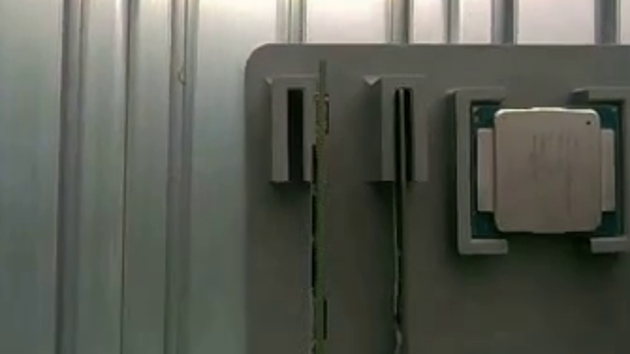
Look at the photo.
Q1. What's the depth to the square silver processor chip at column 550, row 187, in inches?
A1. The square silver processor chip at column 550, row 187 lies at roughly 10.1 inches from the camera.

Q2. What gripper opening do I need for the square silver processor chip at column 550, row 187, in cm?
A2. The square silver processor chip at column 550, row 187 is roughly 3.8 centimeters across.

